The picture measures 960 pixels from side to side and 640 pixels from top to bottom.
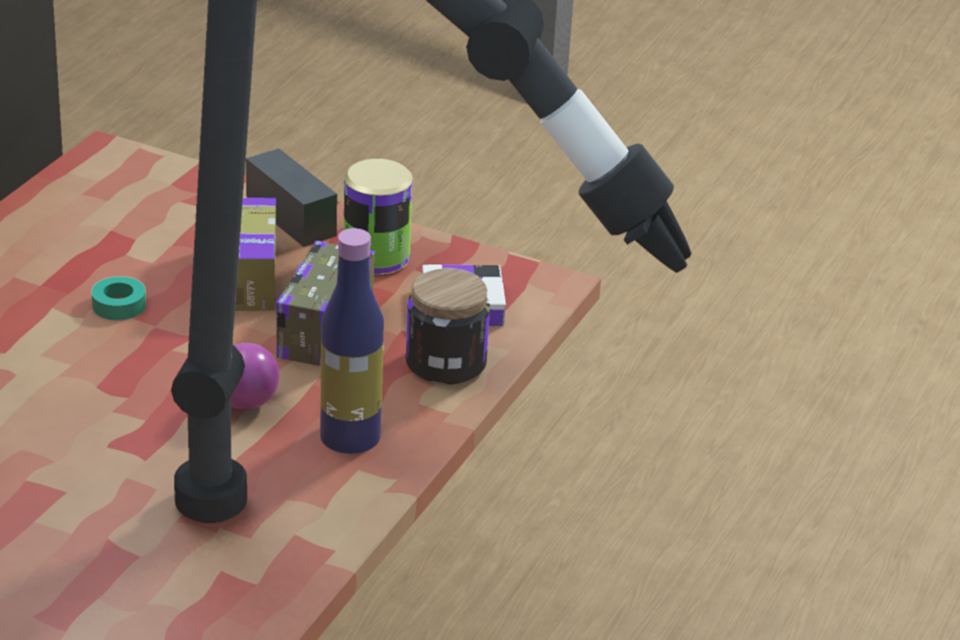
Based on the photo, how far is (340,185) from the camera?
12.714 feet

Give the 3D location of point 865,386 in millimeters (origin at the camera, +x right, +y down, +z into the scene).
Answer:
(587, 101, 3448)

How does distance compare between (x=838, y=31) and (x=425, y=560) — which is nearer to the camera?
(x=425, y=560)

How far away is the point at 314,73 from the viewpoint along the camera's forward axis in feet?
13.822

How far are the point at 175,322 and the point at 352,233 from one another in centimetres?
35.1

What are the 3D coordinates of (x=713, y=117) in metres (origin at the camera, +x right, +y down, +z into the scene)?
(0.428, -0.371, 4.145)

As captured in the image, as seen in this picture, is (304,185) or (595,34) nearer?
(304,185)

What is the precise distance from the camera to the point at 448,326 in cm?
227.7

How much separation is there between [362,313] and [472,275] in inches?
8.44

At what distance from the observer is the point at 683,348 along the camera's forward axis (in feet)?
11.518

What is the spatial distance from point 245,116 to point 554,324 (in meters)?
0.621

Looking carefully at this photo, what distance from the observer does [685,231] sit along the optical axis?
3.803 meters

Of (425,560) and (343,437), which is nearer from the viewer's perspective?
(343,437)

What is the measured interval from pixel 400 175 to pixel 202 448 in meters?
0.492

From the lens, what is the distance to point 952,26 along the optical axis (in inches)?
177.62

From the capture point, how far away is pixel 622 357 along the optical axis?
3482 mm

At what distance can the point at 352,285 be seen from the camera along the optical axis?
2126mm

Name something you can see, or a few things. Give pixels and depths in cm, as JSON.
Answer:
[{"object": "jar", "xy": [447, 326], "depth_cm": 227.7}]
